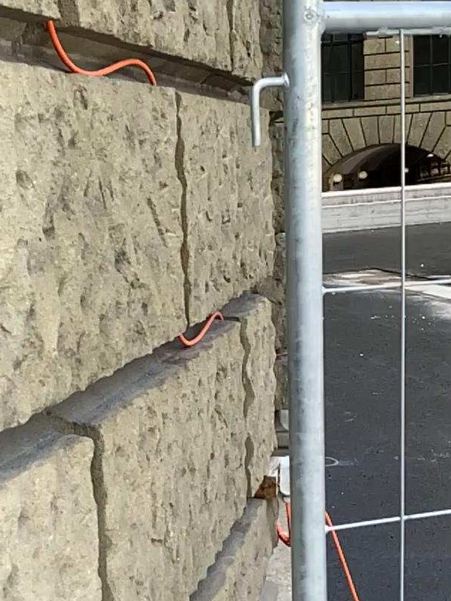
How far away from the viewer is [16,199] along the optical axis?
1481 mm

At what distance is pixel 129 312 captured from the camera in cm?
194

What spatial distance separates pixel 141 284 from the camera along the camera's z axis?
2.01m

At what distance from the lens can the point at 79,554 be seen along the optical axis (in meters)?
1.68

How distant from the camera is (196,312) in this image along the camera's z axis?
242 centimetres

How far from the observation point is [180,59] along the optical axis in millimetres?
2308

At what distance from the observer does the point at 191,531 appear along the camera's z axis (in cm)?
232

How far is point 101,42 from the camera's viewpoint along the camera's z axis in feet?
6.08
